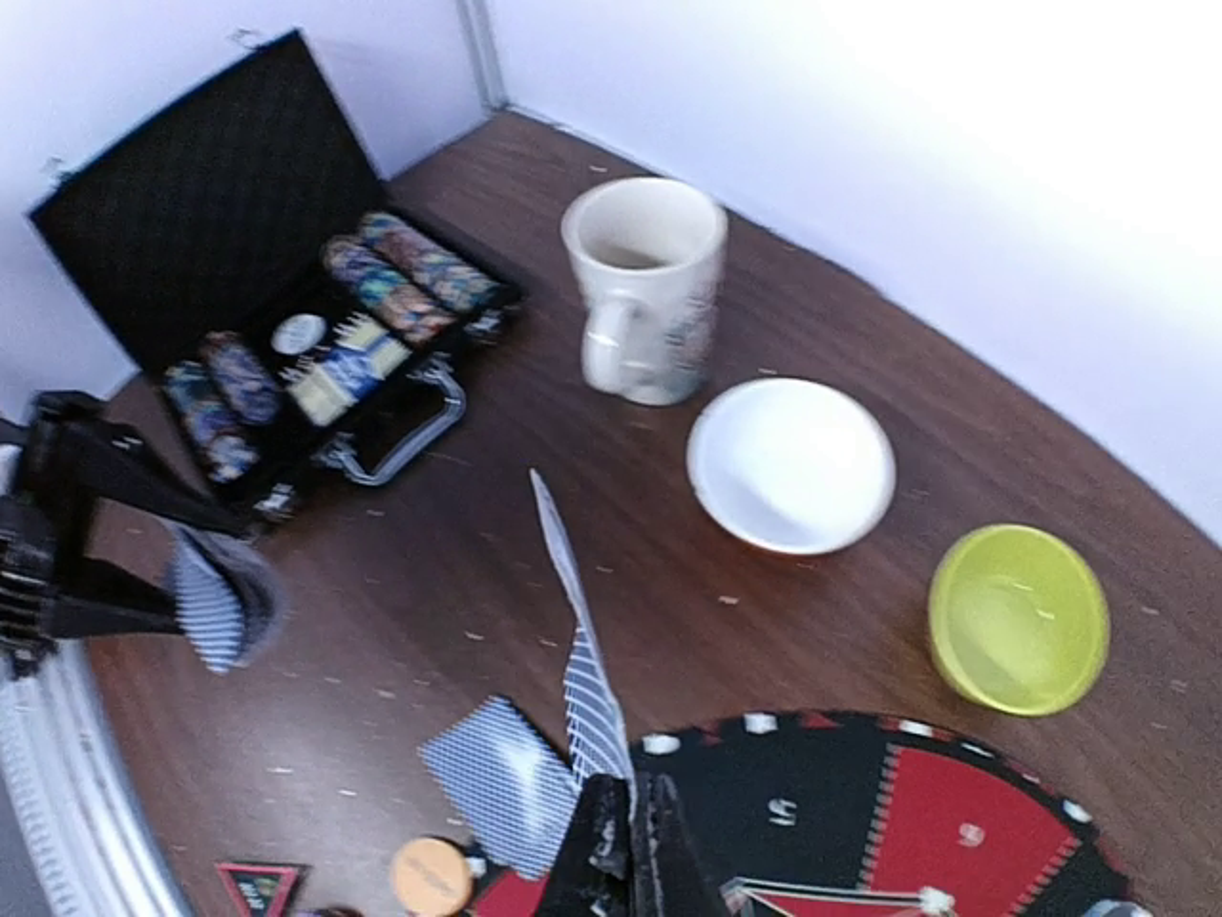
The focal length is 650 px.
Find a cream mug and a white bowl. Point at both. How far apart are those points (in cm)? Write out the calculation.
Cream mug: pixel (642, 237), depth ≈ 41.3 cm
White bowl: pixel (791, 463), depth ≈ 41.3 cm
Difference across the image ≈ 17.7 cm
Depth difference = 41.3 − 41.3 = 0.0 cm
Straight-line distance = √(difference across the image² + depth difference²) = √(17.7² + 0.0²) = 17.7 cm
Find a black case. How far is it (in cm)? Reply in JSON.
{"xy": [188, 234], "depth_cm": 46.7}
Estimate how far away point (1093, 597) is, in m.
0.305
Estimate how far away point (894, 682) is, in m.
0.347
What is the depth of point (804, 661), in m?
0.361
